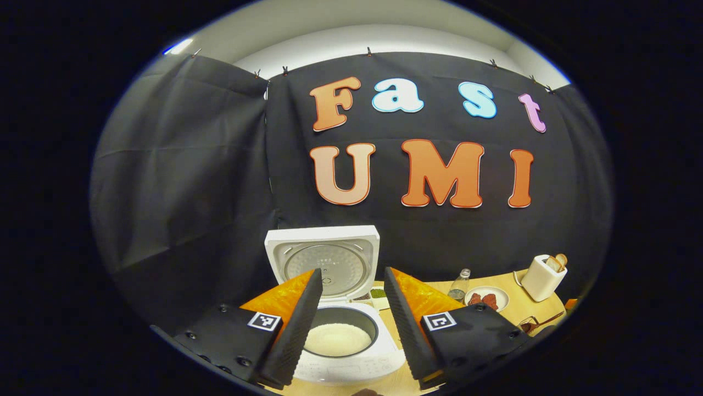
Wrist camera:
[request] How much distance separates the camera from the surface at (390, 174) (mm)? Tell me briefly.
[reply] Measured from the camera, the surface at (390, 174) is 697 millimeters away.
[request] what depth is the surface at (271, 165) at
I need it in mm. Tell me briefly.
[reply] The estimated depth of the surface at (271, 165) from the camera is 942 millimeters.
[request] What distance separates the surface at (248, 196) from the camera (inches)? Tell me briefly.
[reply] The camera is separated from the surface at (248, 196) by 30.8 inches.
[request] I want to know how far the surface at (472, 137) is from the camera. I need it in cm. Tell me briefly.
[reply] The surface at (472, 137) sits 53.9 centimeters from the camera.
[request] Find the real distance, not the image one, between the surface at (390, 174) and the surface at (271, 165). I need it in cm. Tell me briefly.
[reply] The surface at (390, 174) and the surface at (271, 165) sit about 69.4 centimeters from each other.
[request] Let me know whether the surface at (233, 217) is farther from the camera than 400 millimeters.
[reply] Yep.
